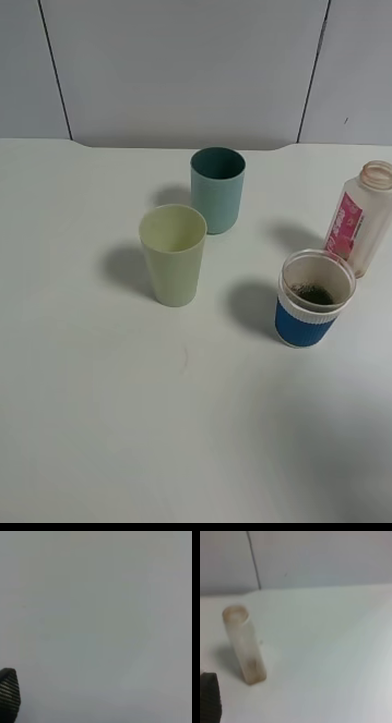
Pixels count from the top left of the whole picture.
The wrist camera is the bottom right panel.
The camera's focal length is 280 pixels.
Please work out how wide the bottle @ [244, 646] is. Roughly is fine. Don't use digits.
Four centimetres.
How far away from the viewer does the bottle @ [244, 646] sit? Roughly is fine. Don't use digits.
Forty-four centimetres.
